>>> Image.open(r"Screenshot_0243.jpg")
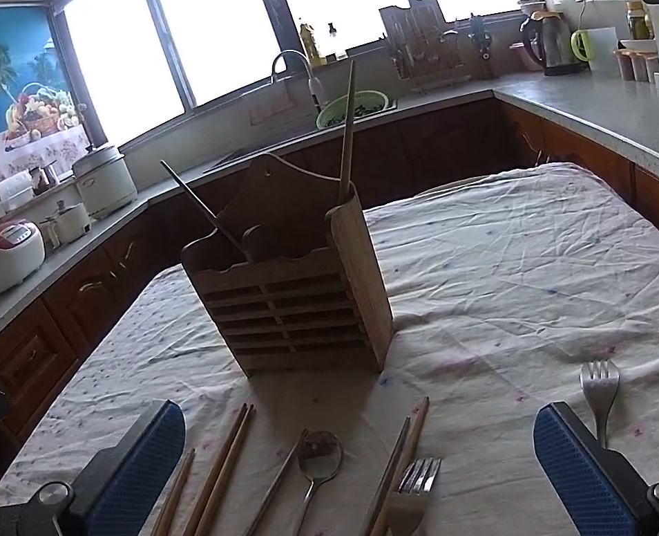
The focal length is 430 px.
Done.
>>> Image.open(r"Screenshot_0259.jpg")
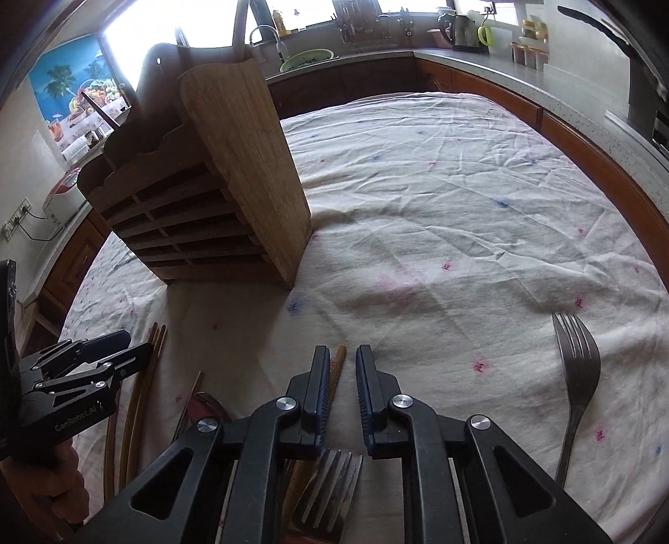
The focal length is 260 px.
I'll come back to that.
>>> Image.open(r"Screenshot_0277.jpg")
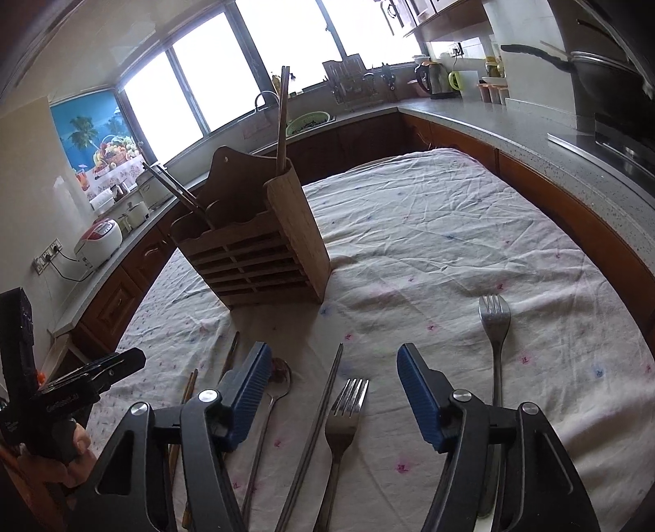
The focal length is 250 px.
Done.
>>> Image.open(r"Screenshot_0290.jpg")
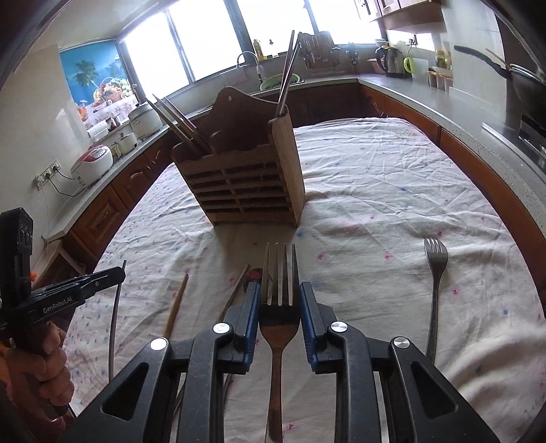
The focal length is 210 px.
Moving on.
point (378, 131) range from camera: 42.6 centimetres
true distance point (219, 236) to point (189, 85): 222.2 centimetres
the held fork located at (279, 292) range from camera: 11.5 centimetres
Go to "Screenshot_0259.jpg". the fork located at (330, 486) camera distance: 9.1 centimetres
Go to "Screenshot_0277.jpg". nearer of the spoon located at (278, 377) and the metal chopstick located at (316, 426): the metal chopstick
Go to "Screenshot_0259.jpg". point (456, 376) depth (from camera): 10.9 centimetres
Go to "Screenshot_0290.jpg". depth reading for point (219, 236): 30.1 centimetres
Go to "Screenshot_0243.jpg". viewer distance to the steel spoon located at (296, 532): 22.7 centimetres
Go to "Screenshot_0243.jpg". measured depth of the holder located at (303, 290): 32.6 centimetres
